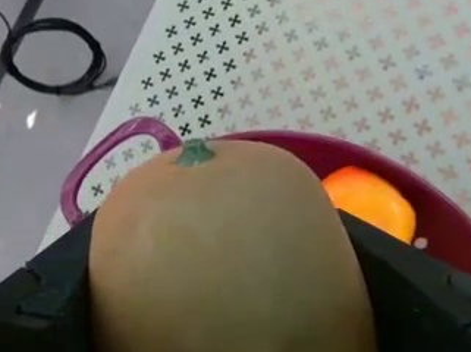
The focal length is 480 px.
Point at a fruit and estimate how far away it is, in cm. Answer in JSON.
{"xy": [232, 308], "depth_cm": 6.8}
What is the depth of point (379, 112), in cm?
21.4
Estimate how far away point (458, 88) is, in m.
0.20
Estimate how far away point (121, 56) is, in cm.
149.6
